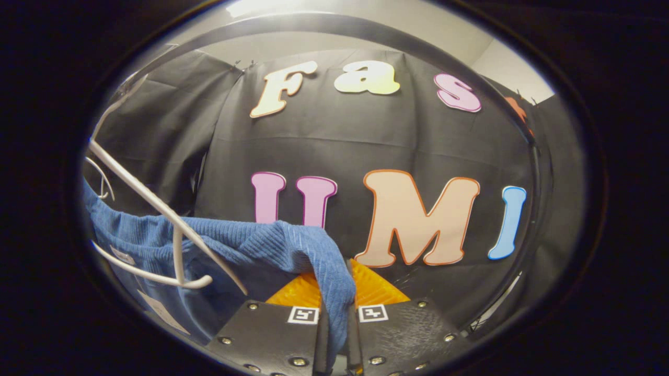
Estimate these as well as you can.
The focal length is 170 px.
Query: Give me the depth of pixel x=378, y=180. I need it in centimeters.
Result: 43.3
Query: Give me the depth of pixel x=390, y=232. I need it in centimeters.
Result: 42.7
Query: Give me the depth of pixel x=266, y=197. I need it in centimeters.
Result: 52.0
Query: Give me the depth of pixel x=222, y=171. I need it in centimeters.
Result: 57.4
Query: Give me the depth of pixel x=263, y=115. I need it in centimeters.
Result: 56.2
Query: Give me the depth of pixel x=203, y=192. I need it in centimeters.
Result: 58.0
